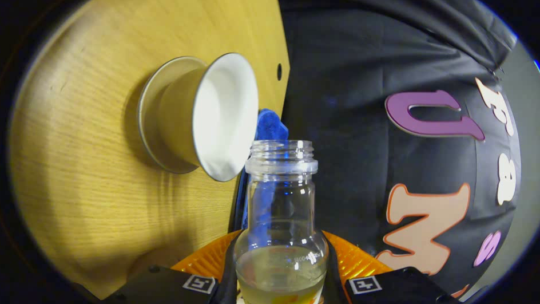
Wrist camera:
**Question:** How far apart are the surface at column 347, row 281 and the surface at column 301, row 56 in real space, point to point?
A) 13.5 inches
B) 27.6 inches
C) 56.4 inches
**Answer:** B)

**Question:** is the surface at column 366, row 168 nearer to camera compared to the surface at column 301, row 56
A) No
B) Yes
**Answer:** B)

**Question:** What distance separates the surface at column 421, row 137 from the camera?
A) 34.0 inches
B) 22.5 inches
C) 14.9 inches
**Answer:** C)

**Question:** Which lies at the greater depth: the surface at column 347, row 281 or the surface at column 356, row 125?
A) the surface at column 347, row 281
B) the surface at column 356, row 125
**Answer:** B)

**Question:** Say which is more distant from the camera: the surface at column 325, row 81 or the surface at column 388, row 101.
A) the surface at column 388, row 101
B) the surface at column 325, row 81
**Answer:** B)

